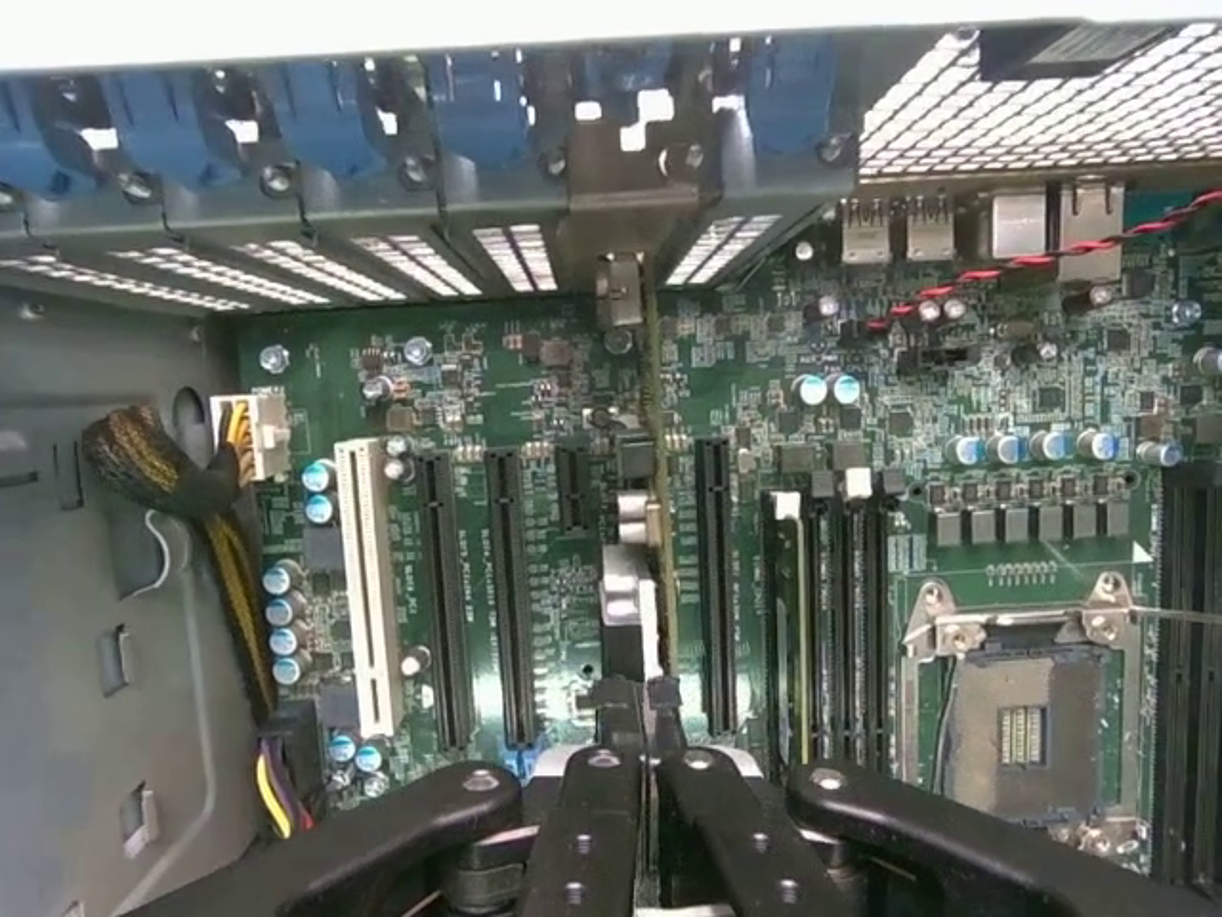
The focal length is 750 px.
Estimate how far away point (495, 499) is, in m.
0.218
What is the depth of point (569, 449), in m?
0.216
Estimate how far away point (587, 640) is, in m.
0.229
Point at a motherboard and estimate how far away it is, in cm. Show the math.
Pixel: (898, 524)
Edge pixels: (264, 554), (1163, 554)
Span in pixels = 1163 - 264 = 899 px
Real span ~ 27.6 cm
Distance from the camera = focal length * real span / span in pixels = 750 * 27.6 / 899 = 23.0 cm
